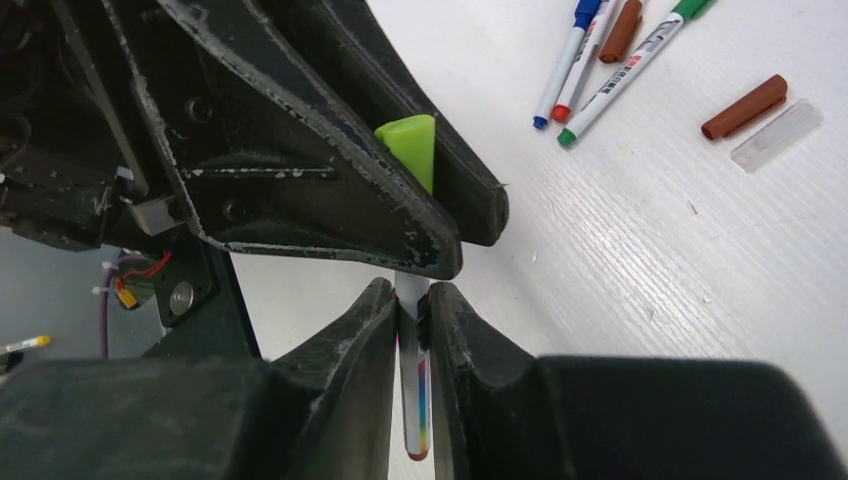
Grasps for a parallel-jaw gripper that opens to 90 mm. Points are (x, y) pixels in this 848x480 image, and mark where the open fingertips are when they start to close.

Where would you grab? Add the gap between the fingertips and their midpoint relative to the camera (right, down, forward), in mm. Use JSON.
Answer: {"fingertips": [[674, 156], [818, 66]], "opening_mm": 78, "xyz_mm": [174, -67, 230]}

